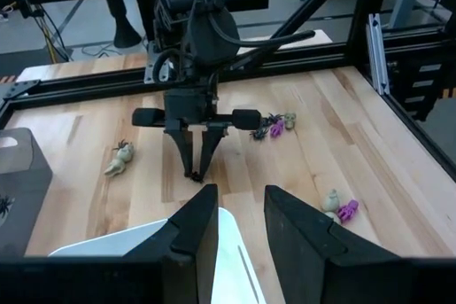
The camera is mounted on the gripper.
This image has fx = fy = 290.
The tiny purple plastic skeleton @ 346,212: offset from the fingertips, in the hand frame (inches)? 6.1 in to the right, 5.7 in down and 8.5 in forward.
